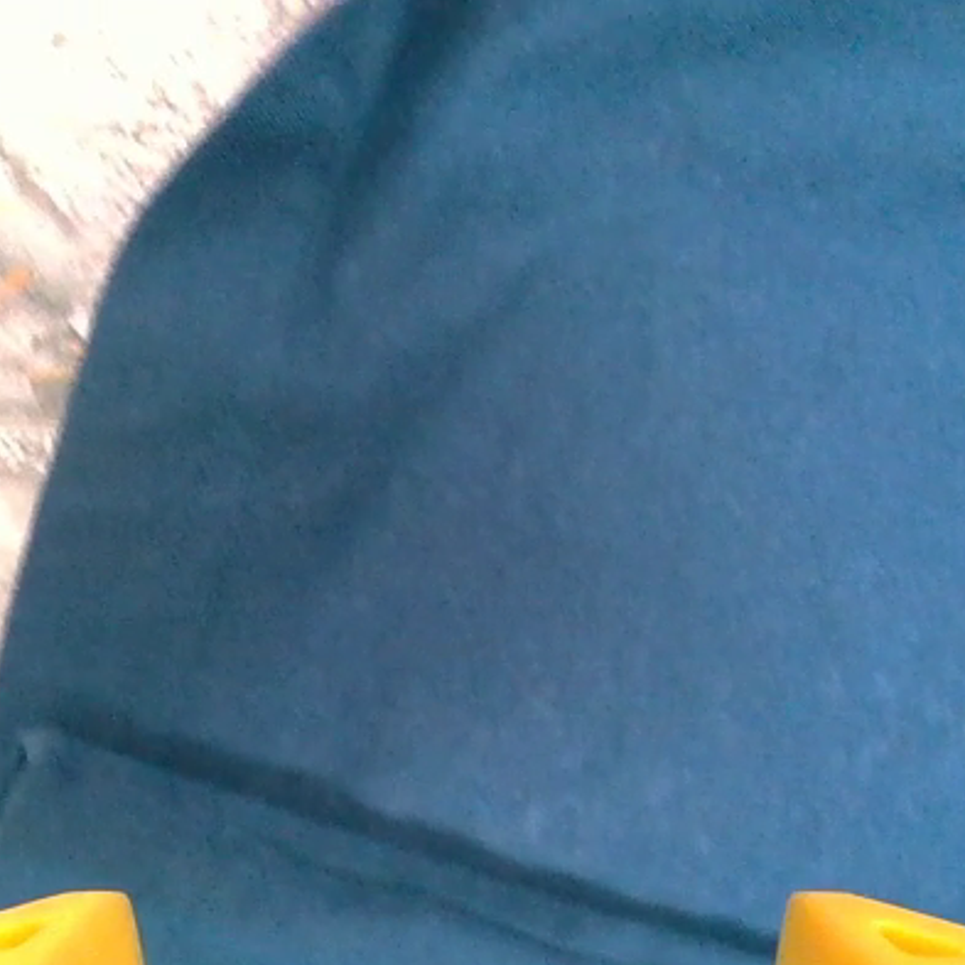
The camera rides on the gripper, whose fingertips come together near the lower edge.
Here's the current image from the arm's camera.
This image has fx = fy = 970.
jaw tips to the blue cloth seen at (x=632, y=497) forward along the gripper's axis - 88 mm
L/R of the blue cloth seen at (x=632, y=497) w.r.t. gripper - right
